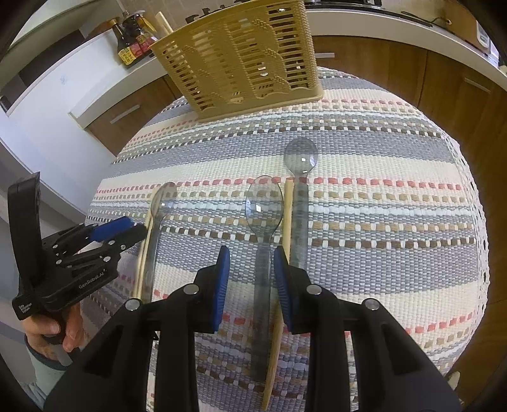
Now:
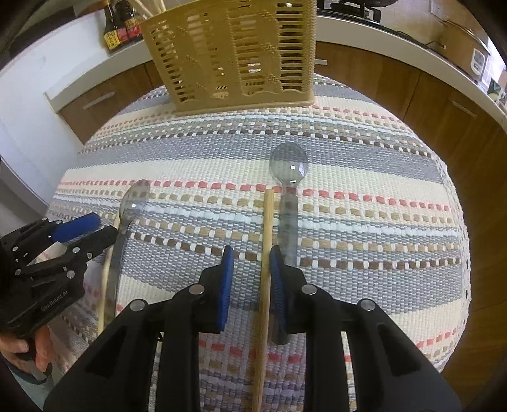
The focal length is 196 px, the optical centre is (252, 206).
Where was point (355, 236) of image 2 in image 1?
[362, 218]
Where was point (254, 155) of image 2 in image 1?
[270, 151]
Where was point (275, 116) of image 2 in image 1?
[287, 114]
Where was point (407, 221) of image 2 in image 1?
[416, 201]
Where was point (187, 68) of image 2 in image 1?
[202, 80]
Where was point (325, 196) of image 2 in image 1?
[334, 183]
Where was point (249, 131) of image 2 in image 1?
[265, 130]
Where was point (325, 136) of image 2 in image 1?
[334, 128]
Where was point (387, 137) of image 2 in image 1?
[395, 122]
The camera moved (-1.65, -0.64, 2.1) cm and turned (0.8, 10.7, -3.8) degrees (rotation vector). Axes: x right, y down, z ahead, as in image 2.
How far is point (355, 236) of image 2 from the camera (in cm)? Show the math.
In image 1: (362, 218)
Lens distortion: too large to triangulate
Estimated depth ≈ 13.0 cm
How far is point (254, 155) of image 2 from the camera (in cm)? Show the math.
In image 1: (270, 151)
Lens distortion: small
With the camera's turn undone = (270, 151) rotated by (-0.8, -10.7, 3.8) degrees = (237, 154)
Parallax in x = 237 - 254 = -17 px
Pixels from centre = 237 - 252 = -15 px
Depth = (focal length × move right - pixels from centre × move ahead) / parallax = (196 × (-1.65) - (-15) × 2.1) / (-17) = (-323.4 - (-31.5)) / (-17) = -291.9 / (-17) = 17.2 cm
